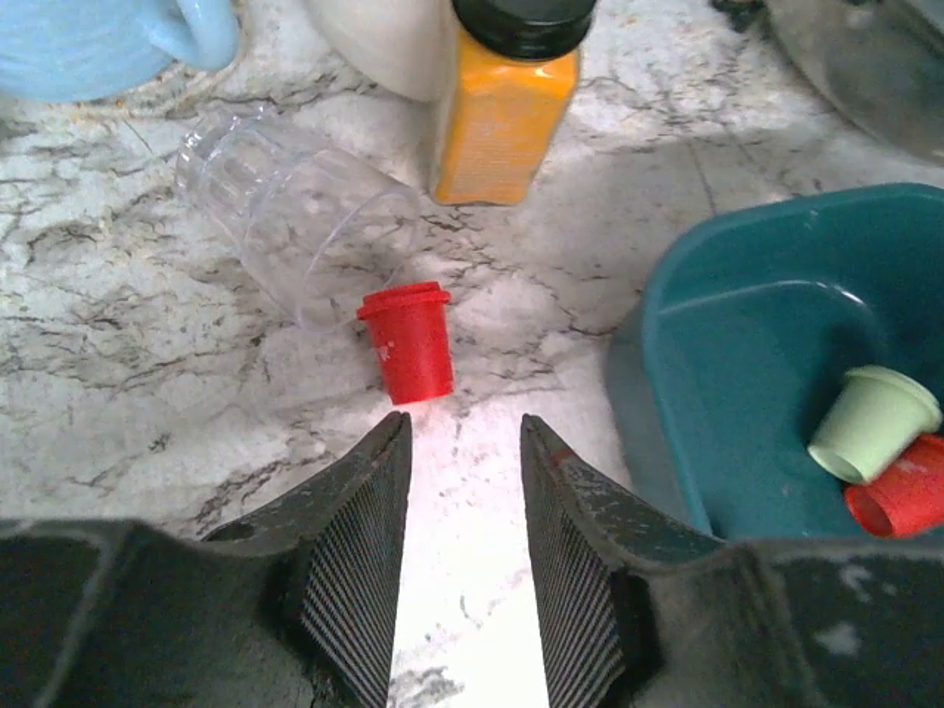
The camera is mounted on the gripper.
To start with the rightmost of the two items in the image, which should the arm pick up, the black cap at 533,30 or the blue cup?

the black cap

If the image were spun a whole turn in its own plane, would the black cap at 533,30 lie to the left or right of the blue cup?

right

